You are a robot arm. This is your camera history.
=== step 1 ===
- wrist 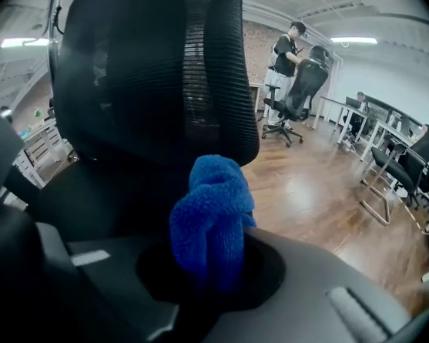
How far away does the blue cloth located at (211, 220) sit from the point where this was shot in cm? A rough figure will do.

7 cm.

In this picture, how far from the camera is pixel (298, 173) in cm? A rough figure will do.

109 cm.

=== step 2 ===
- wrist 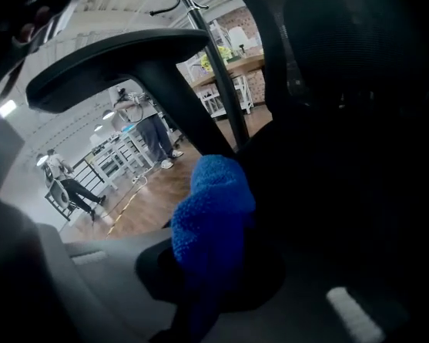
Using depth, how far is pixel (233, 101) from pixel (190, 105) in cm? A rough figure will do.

31 cm.

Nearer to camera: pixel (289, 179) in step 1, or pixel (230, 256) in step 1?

Pixel (230, 256) in step 1.

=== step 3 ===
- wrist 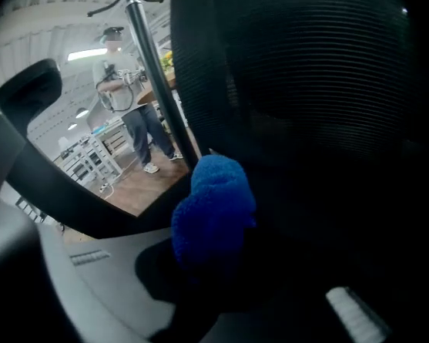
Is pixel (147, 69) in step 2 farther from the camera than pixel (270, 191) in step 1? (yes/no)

No.

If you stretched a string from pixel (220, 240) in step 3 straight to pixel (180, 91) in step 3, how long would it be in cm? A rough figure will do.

16 cm.

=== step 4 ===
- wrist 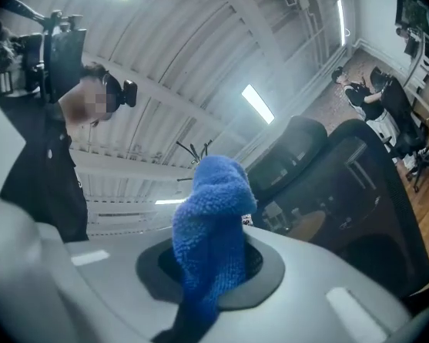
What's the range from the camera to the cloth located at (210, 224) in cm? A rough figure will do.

7 cm.

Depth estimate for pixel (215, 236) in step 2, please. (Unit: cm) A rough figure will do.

6 cm.

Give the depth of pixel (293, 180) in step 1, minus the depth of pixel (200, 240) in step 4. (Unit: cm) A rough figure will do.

95 cm.

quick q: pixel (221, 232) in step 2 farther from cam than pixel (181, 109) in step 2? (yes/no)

No.

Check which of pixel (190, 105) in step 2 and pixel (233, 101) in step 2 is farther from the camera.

Pixel (233, 101) in step 2.

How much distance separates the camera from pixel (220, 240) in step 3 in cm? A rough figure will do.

8 cm.

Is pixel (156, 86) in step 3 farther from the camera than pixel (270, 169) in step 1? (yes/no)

No.

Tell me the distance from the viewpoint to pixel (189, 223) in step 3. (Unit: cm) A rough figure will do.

7 cm.

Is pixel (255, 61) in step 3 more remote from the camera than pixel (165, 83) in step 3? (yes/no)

No.

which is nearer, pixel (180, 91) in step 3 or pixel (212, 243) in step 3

Pixel (212, 243) in step 3.

